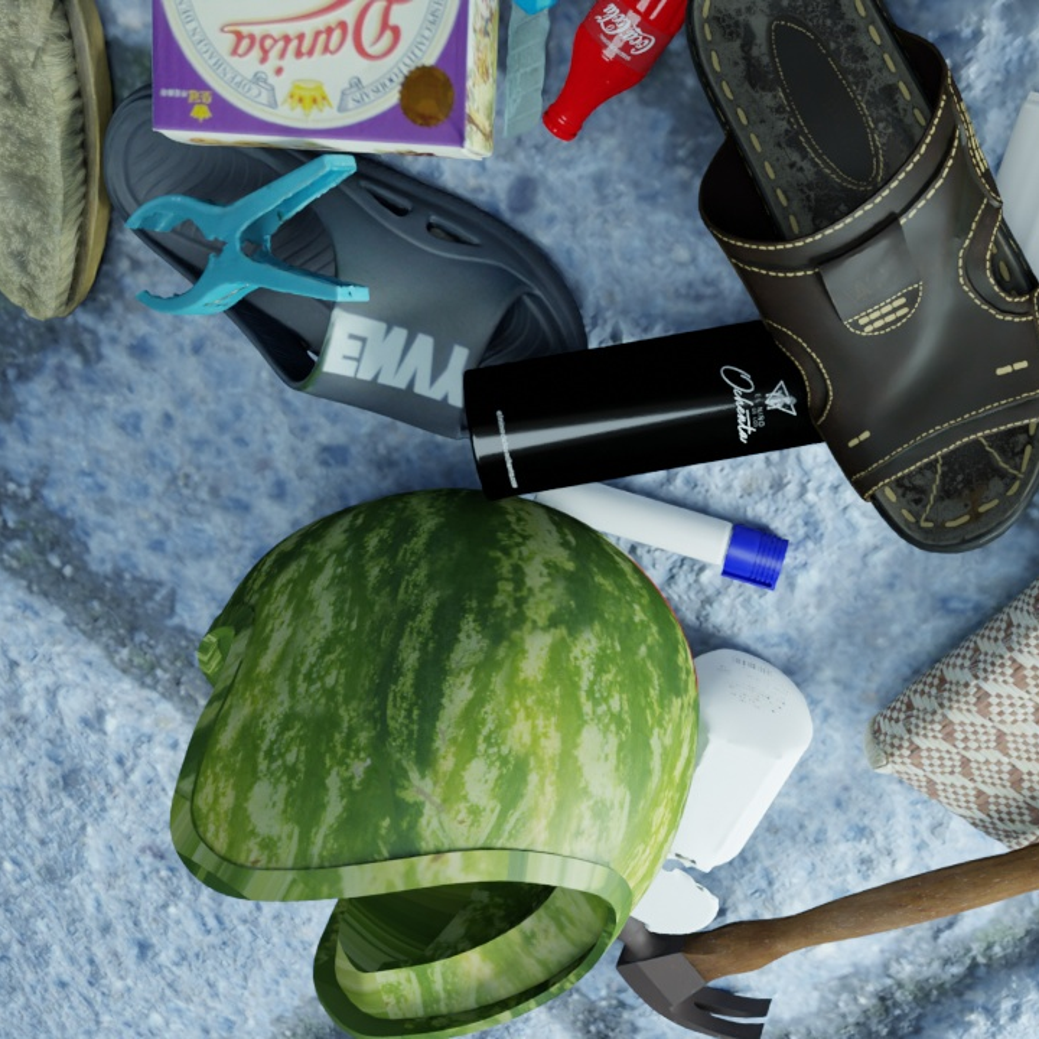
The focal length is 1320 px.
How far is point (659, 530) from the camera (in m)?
0.679
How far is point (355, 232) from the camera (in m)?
0.589
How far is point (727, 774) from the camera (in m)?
0.689
